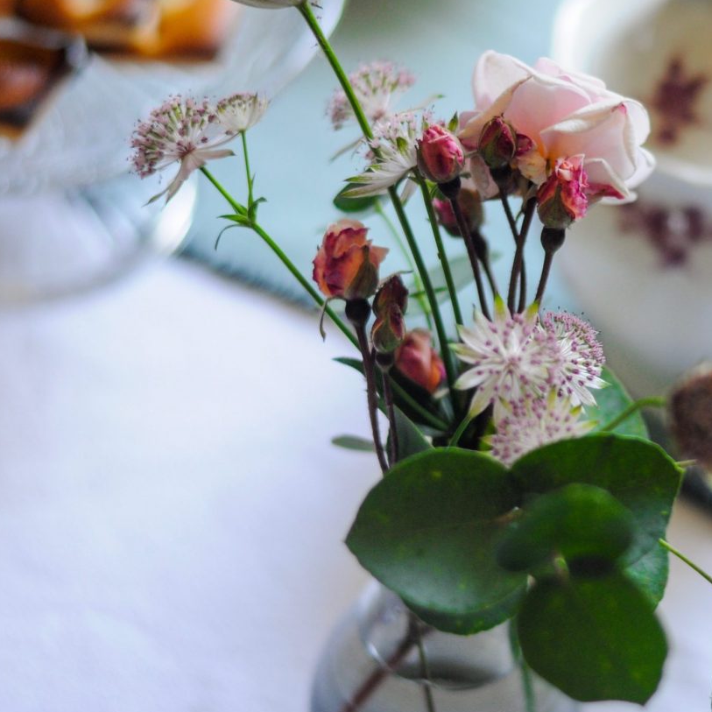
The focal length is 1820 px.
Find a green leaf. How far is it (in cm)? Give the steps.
Position in the image: (440, 535)
Opposite edges: (409, 458), (480, 630)
Size in pixels = sqrt((480 - 409)^2 + (630 - 458)^2) = 186 px
Real size: about 3.6 cm
Distance = focal length * real size / size in pixels = 1820 * 3.6 / 186 = 35.2 cm
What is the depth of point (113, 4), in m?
0.676
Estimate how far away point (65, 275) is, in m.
0.655
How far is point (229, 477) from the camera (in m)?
0.590
